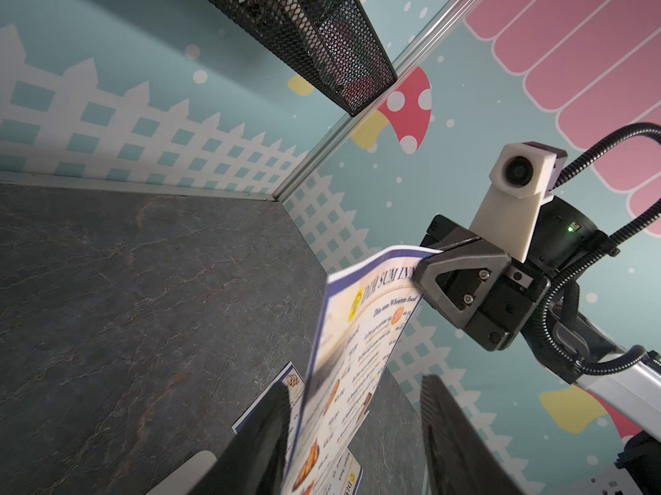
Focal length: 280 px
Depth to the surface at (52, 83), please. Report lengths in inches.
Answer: Depth: 13.0 inches.
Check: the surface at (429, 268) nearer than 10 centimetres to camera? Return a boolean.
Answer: false
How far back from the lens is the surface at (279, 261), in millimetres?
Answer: 655 millimetres, roughly.
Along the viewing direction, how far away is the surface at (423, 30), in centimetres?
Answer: 63.3 centimetres from the camera.
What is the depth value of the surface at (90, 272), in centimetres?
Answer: 35.7 centimetres, roughly.
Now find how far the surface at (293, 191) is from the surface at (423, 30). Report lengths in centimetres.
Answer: Close to 51.0 centimetres.
